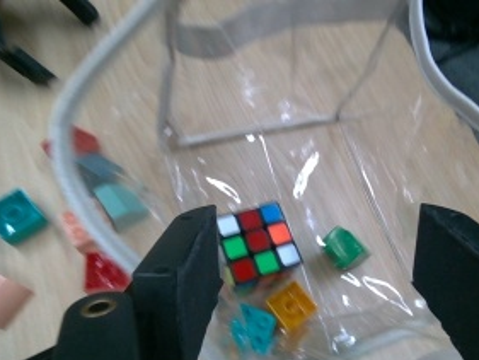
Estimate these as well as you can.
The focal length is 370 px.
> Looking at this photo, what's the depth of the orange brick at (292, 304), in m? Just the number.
0.307
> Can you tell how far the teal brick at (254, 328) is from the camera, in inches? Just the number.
11.5
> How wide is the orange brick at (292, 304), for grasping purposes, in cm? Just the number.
3.1
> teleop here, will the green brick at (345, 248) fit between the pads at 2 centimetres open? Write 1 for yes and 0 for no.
0
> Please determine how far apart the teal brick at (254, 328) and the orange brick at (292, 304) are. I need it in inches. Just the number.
1.4
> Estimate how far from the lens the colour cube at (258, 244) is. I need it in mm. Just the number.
285
